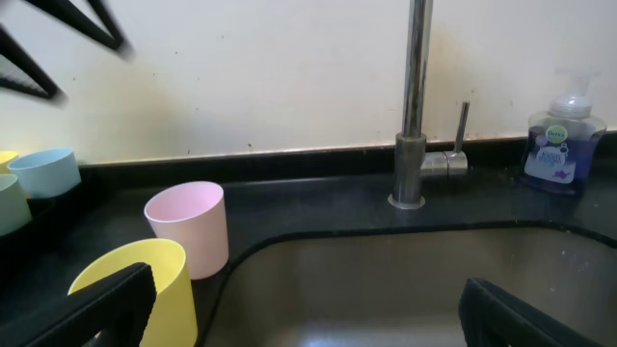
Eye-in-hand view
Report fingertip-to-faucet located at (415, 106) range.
320 millimetres.
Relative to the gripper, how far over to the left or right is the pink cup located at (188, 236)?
115 millimetres to the left.
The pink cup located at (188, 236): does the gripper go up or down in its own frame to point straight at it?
Down.
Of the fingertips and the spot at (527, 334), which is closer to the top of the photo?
The fingertips.
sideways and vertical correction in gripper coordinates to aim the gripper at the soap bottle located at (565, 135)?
317 millimetres to the right, then 64 millimetres down.
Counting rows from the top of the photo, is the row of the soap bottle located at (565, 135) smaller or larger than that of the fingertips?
Smaller.
